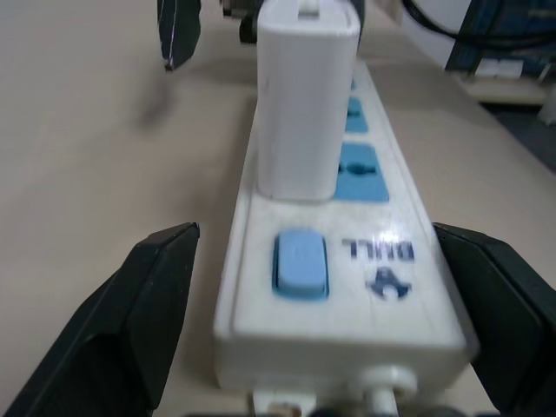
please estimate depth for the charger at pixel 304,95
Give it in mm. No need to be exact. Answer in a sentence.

I'd say 84 mm.

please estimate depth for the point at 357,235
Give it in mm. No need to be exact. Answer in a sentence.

I'd say 95 mm.

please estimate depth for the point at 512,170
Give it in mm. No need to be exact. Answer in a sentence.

I'd say 187 mm.

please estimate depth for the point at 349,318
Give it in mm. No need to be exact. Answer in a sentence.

I'd say 77 mm.

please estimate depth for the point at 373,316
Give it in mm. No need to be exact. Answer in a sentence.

I'd say 77 mm.

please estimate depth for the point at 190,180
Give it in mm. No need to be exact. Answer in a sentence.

I'd say 158 mm.

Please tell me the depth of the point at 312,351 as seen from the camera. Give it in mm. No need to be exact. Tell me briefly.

Depth: 77 mm.

